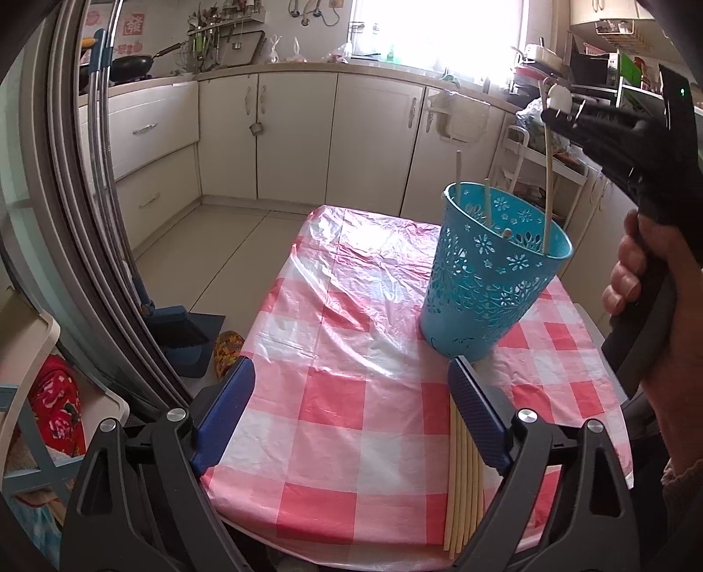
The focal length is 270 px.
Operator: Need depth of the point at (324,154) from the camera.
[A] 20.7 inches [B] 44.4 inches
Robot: B
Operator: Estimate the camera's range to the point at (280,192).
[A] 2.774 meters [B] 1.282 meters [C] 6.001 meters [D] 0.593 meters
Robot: B
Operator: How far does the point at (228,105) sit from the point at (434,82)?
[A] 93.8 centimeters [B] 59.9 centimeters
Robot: A
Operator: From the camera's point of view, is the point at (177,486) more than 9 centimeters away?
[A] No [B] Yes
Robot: A
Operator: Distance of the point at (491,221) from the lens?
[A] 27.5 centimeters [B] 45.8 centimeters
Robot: A
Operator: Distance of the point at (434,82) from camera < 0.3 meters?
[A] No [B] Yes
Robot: A
